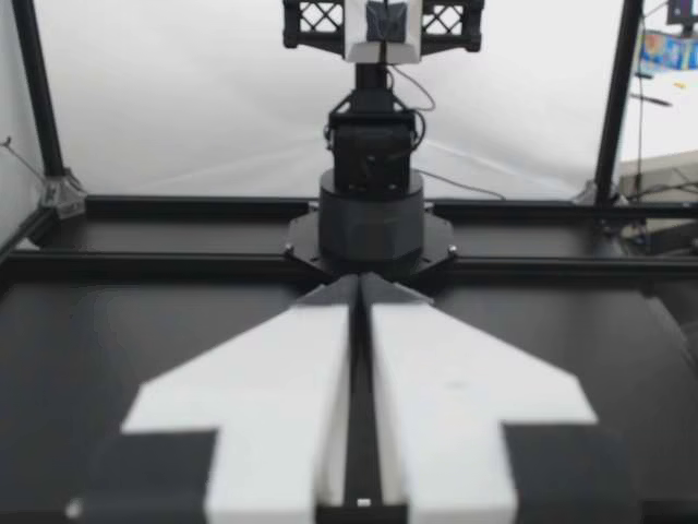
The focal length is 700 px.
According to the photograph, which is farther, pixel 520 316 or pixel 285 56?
pixel 285 56

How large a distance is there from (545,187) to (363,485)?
0.610 metres

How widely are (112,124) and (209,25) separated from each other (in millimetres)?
194

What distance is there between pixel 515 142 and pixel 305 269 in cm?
39.3

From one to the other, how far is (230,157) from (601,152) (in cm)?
52.0

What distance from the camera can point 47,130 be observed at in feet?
2.887

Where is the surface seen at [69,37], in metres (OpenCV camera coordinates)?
(-0.392, -0.288, 0.904)

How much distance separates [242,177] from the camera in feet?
3.420

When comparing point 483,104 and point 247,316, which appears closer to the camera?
point 247,316

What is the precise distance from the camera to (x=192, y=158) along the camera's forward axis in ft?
3.327

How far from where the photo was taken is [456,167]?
1.014 m

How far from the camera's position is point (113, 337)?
64.6 cm

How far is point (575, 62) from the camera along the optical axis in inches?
34.82

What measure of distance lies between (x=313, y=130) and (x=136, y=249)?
337mm

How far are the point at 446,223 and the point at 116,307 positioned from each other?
0.376 meters

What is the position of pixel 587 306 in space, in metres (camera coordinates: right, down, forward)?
(0.217, 0.048, 0.697)

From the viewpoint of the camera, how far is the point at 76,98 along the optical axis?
94.2cm

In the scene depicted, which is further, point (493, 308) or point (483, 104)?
point (483, 104)

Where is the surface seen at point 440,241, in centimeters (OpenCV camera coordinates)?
(7.7, -1.8, 77.4)

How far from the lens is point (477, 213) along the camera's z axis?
904mm

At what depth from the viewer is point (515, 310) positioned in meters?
0.689
